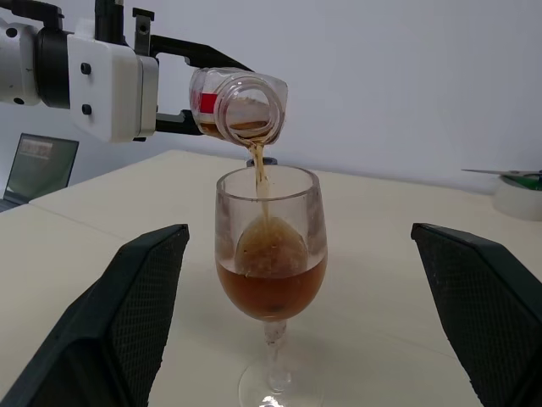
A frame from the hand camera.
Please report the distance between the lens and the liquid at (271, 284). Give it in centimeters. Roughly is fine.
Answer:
19 cm
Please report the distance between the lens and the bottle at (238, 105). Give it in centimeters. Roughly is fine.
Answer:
19 cm
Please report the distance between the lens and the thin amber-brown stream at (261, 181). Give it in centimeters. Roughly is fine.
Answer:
21 cm
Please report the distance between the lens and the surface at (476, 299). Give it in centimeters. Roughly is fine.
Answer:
7 cm
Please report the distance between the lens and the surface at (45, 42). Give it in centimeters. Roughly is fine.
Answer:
19 cm
